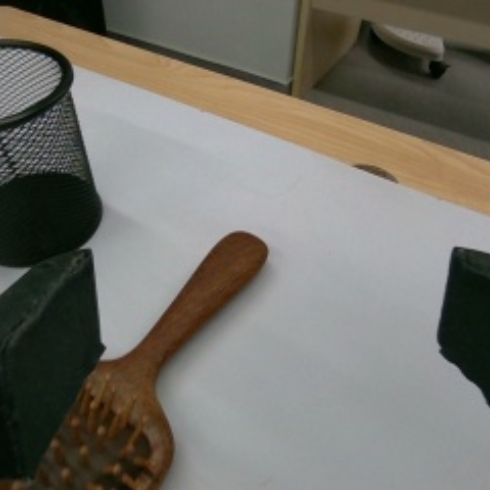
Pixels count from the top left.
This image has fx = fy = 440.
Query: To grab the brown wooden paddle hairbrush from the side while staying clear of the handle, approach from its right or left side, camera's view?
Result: left
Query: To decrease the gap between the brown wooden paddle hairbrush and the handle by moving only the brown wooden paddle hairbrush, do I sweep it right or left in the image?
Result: right
